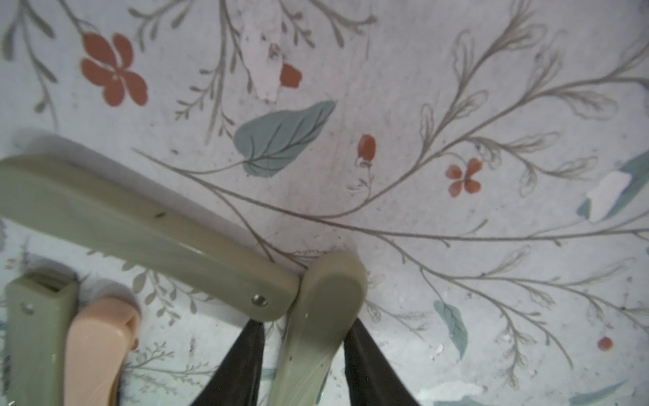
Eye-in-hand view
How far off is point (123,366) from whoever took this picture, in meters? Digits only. 0.107
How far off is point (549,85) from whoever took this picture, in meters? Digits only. 0.062
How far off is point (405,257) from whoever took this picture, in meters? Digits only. 0.082
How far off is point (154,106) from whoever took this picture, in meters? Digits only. 0.068
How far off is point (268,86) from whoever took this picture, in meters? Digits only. 0.065
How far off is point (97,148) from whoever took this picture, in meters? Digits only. 0.073
